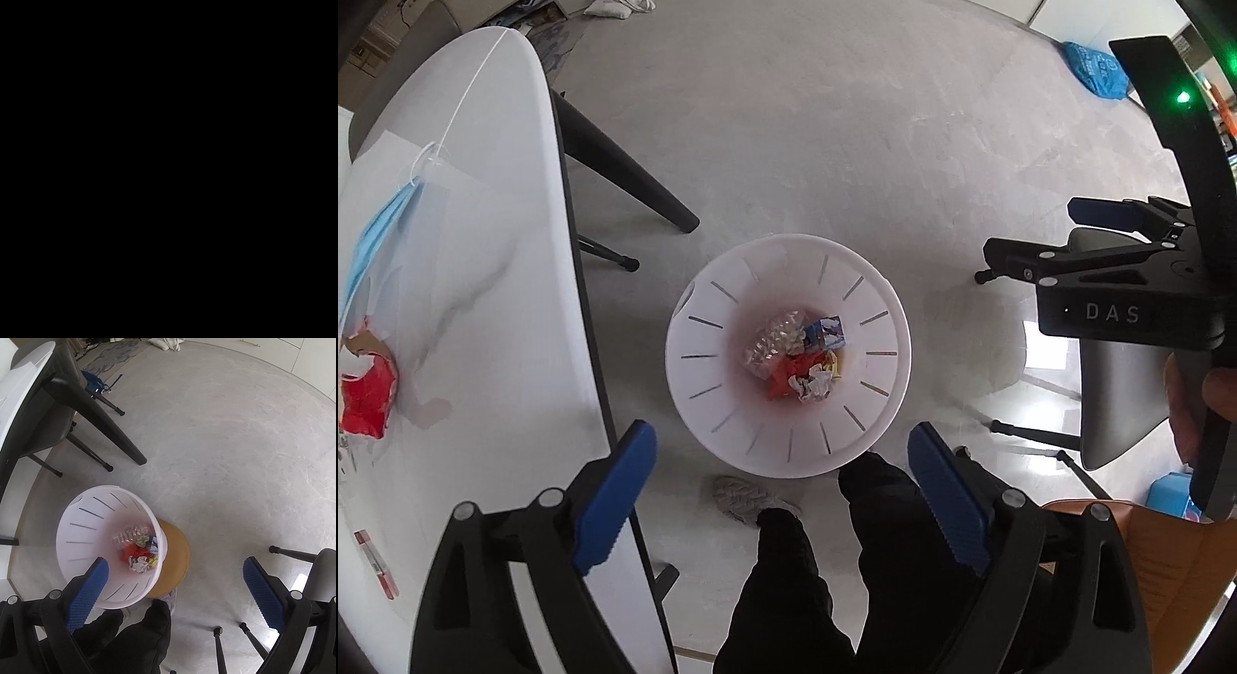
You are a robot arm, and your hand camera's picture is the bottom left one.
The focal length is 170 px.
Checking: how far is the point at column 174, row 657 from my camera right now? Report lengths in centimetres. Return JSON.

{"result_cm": 67.6}

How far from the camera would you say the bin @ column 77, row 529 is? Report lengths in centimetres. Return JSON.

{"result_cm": 37.8}

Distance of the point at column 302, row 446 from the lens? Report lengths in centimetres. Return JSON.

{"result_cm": 75.7}

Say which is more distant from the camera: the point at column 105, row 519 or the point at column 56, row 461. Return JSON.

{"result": "point at column 56, row 461"}

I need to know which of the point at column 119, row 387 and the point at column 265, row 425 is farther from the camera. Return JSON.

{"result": "point at column 119, row 387"}

